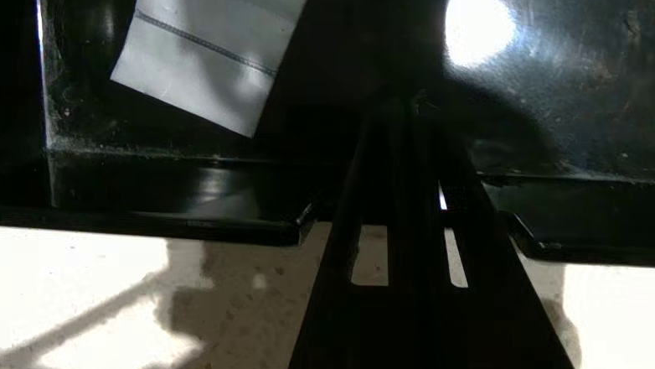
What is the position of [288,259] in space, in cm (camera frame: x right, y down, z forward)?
(-1.1, 2.1, 16.1)

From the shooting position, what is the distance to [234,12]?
0.145 metres

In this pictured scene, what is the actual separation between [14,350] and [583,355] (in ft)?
0.569

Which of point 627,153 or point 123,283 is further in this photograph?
point 123,283

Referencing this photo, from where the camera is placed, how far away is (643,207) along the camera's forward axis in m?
0.130

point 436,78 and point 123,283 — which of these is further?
point 123,283

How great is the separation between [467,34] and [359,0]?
30mm

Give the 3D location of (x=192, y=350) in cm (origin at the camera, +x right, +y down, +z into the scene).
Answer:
(-4.1, 5.0, 17.2)

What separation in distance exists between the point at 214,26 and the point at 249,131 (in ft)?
0.098

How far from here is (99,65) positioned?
5.98 inches

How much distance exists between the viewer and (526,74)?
0.139 metres

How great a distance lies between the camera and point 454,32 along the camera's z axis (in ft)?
0.452

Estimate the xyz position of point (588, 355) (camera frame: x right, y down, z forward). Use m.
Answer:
(0.076, 0.049, 0.156)

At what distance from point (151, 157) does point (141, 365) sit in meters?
0.066

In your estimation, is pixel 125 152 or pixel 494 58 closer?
pixel 494 58

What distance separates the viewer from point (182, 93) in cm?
15.2

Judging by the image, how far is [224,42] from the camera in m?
0.147

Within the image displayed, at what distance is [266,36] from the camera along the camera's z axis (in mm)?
146

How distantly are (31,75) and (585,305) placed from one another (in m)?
0.168

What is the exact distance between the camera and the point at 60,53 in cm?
15.2
